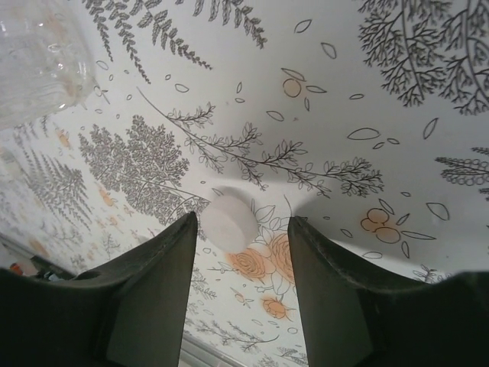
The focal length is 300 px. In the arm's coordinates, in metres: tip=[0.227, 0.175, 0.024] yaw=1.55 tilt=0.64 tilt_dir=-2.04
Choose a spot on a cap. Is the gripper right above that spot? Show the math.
Cap: at (228, 220)
Spot straight below the gripper: (257, 206)
Gap right in the image ≈ -0.013 m
Gap up in the image ≈ -0.010 m
Image right, in the arm's axes = (cos(yaw), sin(yaw)) = (cos(1.55), sin(1.55)) = (0.021, 1.000)
Image up, in the arm's axes = (-sin(yaw), cos(yaw)) = (-1.000, 0.021)
Move = gap right × image right + gap up × image up = -0.013 × (0.021, 1.000) + (-0.010) × (-1.000, 0.021) = (0.010, -0.013) m
Target = tip + move = (0.227, 0.175) + (0.010, -0.013) = (0.237, 0.162) m
Length of the move = √(0.010² + (-0.013)²) = 0.016 m
Lined up (within 0.02 m)? 0.016 < 0.02, so yes
